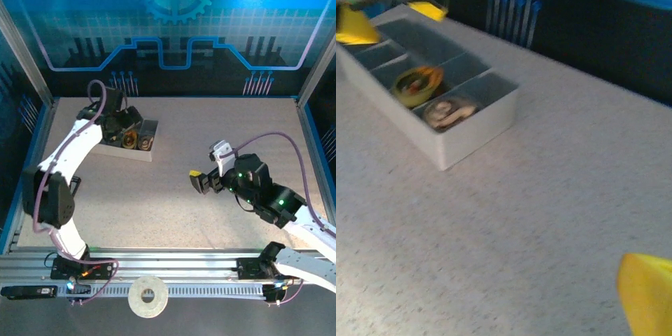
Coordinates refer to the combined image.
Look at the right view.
<question>Do I correct left or right to get aligned with the beige roll @ (449, 112)?</question>
<answer>Pretty sure it's left.</answer>
<question>What forward advance puts the fingertips level with the olive roll @ (415, 84)?</question>
<answer>Looks like 37.5 cm.</answer>
<question>what's the forward distance to the beige roll @ (449, 112) from the fingertips along the approach axis</question>
<answer>Looks like 32.5 cm.</answer>
<question>Distance, please: fingertips to the tray @ (467, 140).</question>
<answer>Looks like 35.4 cm.</answer>
<question>Could you work out how far sideways the hand must move to line up with the olive roll @ (415, 84)?</question>
<answer>About 6.7 cm to the left.</answer>
